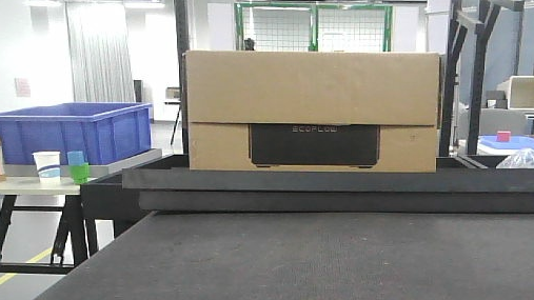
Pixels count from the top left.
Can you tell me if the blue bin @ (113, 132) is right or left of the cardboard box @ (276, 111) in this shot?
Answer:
Left.
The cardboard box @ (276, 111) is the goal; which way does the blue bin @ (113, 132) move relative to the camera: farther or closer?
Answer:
Closer.
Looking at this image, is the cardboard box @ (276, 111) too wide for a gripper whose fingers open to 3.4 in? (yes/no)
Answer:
Yes.
